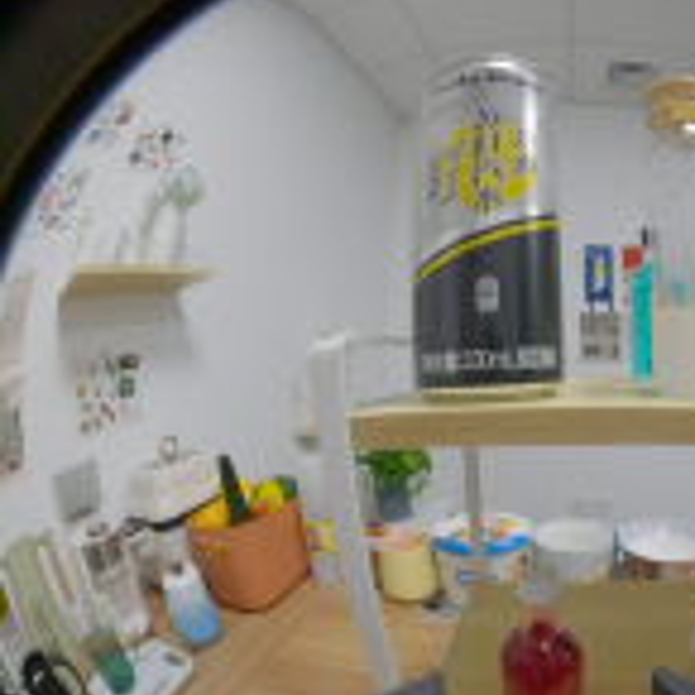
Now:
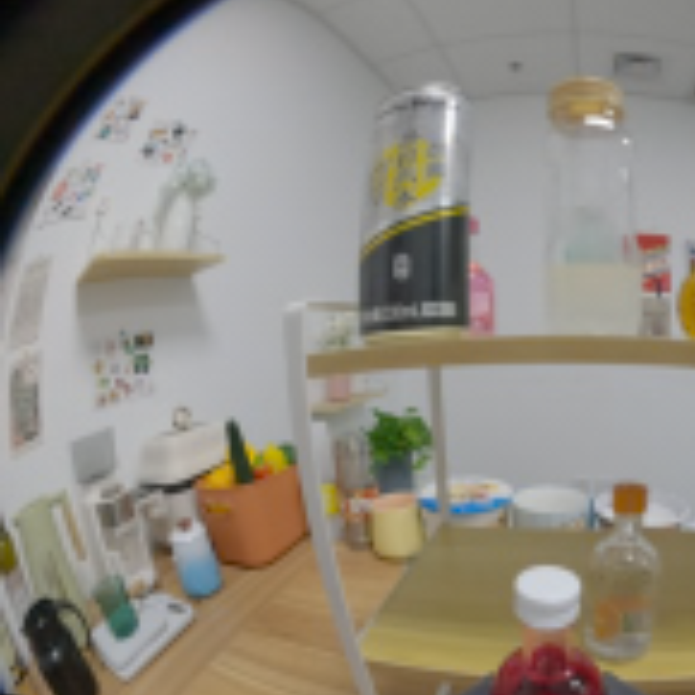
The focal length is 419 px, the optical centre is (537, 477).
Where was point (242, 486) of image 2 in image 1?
[238, 526]
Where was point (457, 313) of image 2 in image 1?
[556, 364]
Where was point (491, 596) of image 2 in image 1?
hidden
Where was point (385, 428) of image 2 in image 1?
[381, 453]
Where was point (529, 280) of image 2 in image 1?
hidden
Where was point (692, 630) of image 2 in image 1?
out of view
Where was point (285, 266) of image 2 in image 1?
[275, 282]
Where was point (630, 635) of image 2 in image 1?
out of view
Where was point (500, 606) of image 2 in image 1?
hidden
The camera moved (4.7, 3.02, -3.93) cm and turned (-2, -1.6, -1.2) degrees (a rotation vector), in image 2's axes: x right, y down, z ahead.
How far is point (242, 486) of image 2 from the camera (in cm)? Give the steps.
Same point in image 1: (238, 526)
Lens distortion: too large to triangulate
Depth: about 53.2 cm
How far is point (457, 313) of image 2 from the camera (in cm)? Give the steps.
Same point in image 1: (556, 364)
Lens distortion: too large to triangulate
Depth: about 17.9 cm
